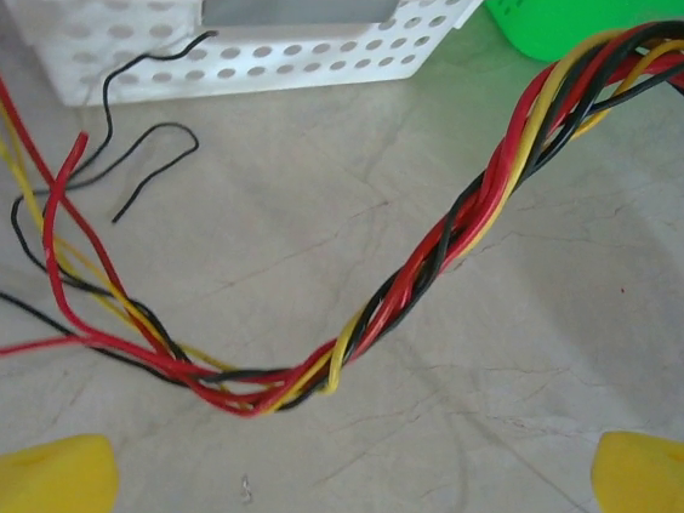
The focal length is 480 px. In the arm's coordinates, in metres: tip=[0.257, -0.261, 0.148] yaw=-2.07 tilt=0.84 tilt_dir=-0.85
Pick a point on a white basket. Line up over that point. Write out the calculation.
White basket: at (83, 29)
Spot straight below the gripper: (246, 448)
Error right in the image ≈ -0.076 m
Error up in the image ≈ 0.142 m
Image right, in the arm's axes = (cos(yaw), sin(yaw)) = (cos(-2.07), sin(-2.07)) = (-0.479, -0.878)
Image up, in the arm's axes = (-sin(yaw), cos(yaw)) = (0.878, -0.479)
Move = error right × image right + error up × image up = -0.076 × (-0.479, -0.878) + 0.142 × (0.878, -0.479) = (0.161, -0.001) m
New position = tip + move = (0.257, -0.261) + (0.161, -0.001) = (0.418, -0.262) m
Distance to move = √(0.161² + (-0.001)²) = 0.161 m
Lined up before the move (within 0.02 m)? 0.161 ≥ 0.02, so no
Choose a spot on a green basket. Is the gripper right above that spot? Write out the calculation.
Green basket: at (543, 20)
Spot straight below the gripper: (246, 448)
Error right in the image ≈ 0.159 m
Error up in the image ≈ 0.247 m
Image right, in the arm's axes = (cos(yaw), sin(yaw)) = (cos(-2.07), sin(-2.07)) = (-0.479, -0.878)
Image up, in the arm's axes = (-sin(yaw), cos(yaw)) = (0.878, -0.479)
Move = error right × image right + error up × image up = 0.159 × (-0.479, -0.878) + 0.247 × (0.878, -0.479) = (0.141, -0.258) m
New position = tip + move = (0.257, -0.261) + (0.141, -0.258) = (0.398, -0.519) m
Distance to move = √(0.141² + (-0.258)²) = 0.294 m
Lined up (within 0.02 m)? 0.294 ≥ 0.02, so no
